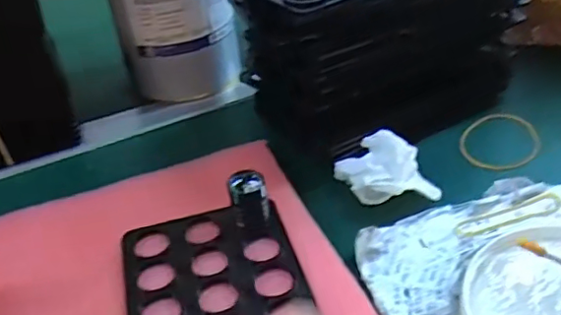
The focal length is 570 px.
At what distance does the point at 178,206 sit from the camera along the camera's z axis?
1.234 feet

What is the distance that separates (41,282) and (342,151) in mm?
209

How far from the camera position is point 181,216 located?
0.37 m

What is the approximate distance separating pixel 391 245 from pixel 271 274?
0.252ft

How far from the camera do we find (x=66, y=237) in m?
0.36

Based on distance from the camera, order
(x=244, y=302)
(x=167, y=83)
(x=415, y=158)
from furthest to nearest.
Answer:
(x=167, y=83) > (x=415, y=158) > (x=244, y=302)

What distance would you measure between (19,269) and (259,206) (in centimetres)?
15.2

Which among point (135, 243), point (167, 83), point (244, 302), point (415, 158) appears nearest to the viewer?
point (244, 302)

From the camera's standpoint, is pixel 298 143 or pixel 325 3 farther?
pixel 298 143

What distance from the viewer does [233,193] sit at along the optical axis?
34.2 centimetres

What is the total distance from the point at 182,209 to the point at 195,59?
0.578ft

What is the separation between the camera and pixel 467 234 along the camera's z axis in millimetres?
351

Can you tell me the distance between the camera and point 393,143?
376 millimetres

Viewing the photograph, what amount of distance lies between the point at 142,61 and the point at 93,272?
0.22 meters

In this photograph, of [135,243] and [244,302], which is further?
[135,243]

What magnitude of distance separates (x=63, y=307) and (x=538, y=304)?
0.26 m

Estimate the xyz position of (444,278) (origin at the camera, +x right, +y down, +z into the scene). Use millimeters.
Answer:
(93, 69, 322)

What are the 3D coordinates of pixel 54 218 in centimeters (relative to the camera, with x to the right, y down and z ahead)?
(-15.0, 4.0, 37.7)

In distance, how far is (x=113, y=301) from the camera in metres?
0.32

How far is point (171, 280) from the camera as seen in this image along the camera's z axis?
328 millimetres

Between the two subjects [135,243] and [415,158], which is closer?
[135,243]

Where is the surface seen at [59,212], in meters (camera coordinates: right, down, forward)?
(-0.149, 0.037, 0.382)

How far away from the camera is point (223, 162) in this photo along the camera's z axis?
1.346 feet
